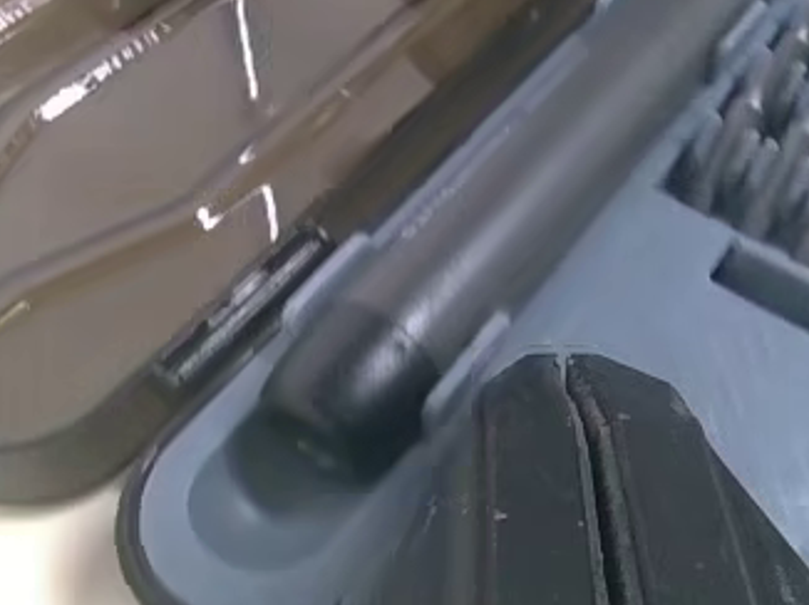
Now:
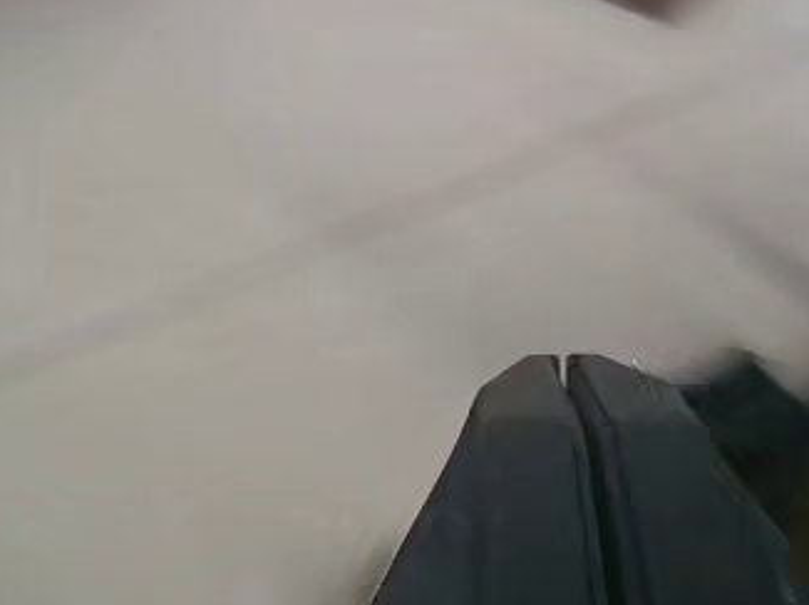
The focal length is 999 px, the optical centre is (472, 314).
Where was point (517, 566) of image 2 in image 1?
on the gripper
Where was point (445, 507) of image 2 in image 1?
on the gripper
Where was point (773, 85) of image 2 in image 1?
out of view
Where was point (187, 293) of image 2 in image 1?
out of view
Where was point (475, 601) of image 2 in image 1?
on the gripper
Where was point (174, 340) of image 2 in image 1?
out of view
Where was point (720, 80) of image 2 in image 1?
out of view
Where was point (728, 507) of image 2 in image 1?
on the gripper
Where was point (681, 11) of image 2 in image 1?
out of view
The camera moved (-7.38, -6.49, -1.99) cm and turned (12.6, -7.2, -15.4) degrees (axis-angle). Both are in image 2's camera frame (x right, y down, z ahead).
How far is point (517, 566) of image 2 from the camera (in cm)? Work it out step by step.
Same point in image 1: it moves with the camera, so can't triangulate
Estimated depth ≈ 6.4 cm
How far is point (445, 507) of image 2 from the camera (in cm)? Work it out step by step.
Same point in image 1: it moves with the camera, so can't triangulate
Estimated depth ≈ 7.1 cm
